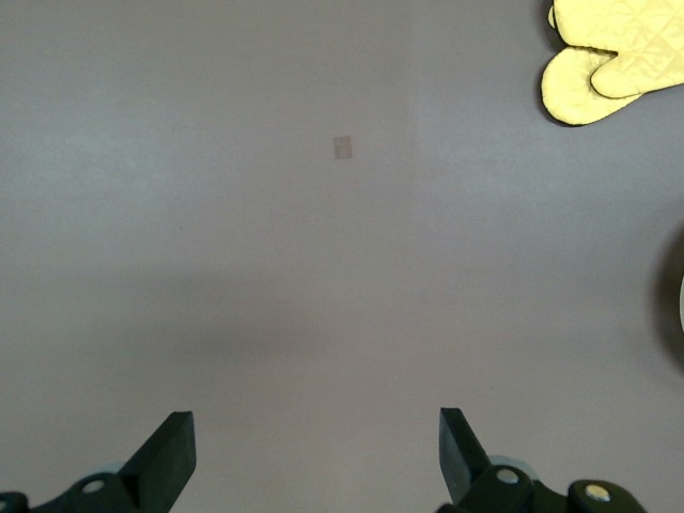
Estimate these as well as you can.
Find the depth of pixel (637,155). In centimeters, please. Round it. 55 centimeters.
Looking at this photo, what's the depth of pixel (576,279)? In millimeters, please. 570 millimeters.
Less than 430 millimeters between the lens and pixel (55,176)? No.
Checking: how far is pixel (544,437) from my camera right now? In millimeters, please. 598 millimeters.
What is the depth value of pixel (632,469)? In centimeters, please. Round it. 60 centimeters.
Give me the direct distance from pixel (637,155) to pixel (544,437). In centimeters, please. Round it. 41 centimeters.
